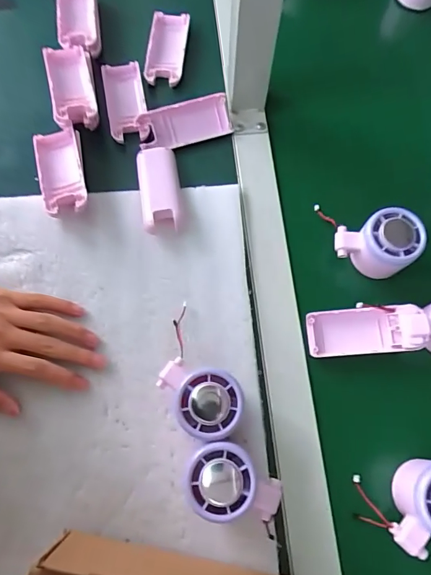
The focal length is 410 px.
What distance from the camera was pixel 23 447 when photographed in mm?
374

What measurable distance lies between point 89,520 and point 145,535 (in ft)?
0.159

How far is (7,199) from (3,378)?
18.9 centimetres

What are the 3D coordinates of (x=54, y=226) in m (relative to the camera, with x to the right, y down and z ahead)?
(-0.169, -0.064, 0.434)

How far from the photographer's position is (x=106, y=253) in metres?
0.420

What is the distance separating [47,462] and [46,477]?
0.012 metres

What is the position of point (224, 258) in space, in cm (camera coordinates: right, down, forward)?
(0.9, -3.0, 41.7)

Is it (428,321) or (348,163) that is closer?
(428,321)

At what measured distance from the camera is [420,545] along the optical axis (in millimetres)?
328

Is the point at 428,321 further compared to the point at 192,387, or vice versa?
the point at 428,321

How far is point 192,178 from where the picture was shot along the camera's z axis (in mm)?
443

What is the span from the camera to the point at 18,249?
0.424 meters

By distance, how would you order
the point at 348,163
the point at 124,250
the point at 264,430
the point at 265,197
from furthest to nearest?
1. the point at 348,163
2. the point at 265,197
3. the point at 124,250
4. the point at 264,430

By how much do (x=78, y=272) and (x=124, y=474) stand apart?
19.4 centimetres

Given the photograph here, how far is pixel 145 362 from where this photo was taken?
38.9 cm

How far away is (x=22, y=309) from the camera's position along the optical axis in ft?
1.273

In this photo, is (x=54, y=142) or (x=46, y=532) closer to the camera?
(x=46, y=532)

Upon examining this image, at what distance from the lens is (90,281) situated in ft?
1.346

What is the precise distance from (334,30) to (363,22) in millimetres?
39

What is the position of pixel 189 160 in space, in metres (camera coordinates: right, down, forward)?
(-0.029, -0.141, 0.459)

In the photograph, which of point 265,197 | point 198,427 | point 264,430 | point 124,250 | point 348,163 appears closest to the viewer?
point 198,427

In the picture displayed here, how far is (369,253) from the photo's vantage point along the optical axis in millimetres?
397

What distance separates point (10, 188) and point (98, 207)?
0.102m
